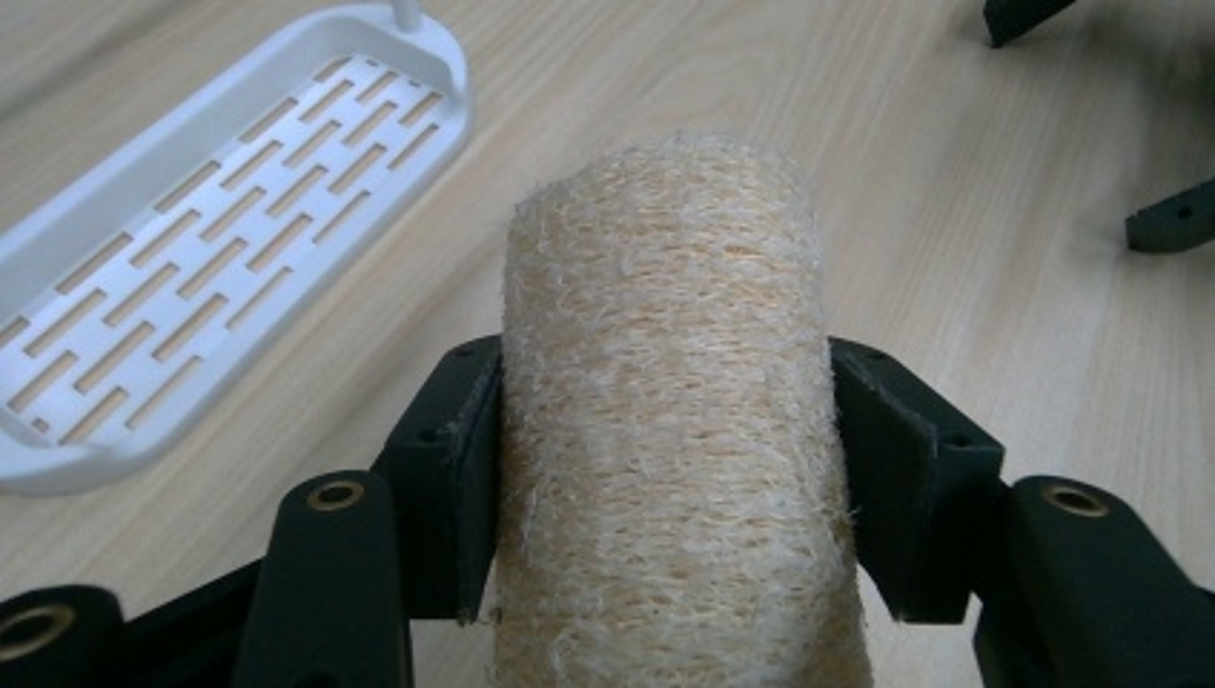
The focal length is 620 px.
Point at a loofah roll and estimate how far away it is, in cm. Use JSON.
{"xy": [677, 563], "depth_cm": 5.6}
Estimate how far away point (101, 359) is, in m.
0.155
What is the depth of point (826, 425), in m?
0.067
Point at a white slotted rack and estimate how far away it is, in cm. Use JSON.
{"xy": [170, 259], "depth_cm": 16.9}
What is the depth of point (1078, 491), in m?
0.066
